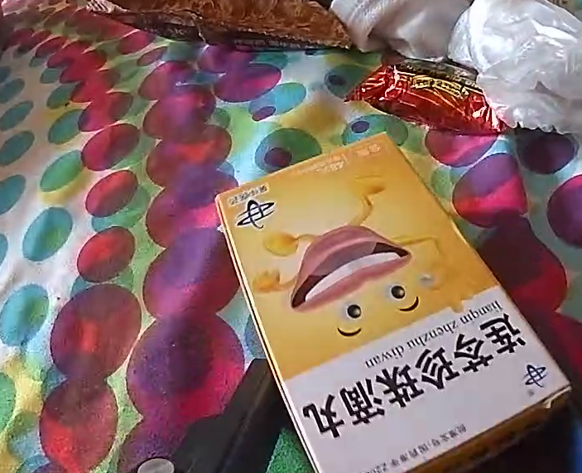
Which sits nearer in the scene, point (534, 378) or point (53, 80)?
point (534, 378)

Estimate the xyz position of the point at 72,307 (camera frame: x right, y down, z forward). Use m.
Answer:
(-0.075, 0.023, 0.161)

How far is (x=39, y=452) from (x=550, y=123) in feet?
0.60

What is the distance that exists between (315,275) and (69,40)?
0.28 meters

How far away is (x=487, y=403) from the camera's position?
0.09 metres

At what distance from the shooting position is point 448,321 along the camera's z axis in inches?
3.90

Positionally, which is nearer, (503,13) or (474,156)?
(503,13)

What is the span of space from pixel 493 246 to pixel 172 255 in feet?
0.33

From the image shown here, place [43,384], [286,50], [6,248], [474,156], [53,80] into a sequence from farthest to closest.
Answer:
[53,80]
[286,50]
[6,248]
[474,156]
[43,384]

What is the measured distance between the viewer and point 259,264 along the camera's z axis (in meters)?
0.12

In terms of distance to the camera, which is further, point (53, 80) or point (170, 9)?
point (53, 80)

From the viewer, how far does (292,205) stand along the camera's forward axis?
129 millimetres

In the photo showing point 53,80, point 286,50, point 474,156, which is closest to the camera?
point 474,156

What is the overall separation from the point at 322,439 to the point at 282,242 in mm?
49

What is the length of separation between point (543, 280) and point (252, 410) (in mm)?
89

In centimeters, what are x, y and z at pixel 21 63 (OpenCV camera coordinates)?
(-18.9, -11.3, 29.9)

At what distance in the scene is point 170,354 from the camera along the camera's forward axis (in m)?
0.14

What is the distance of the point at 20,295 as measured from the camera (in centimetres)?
17.0

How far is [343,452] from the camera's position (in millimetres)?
87

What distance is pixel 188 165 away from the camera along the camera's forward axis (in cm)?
19.4

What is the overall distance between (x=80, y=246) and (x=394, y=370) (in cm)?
13.0

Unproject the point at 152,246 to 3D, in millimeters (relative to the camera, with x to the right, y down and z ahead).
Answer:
(-48, 3, 171)

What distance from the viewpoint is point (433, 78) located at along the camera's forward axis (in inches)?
6.77
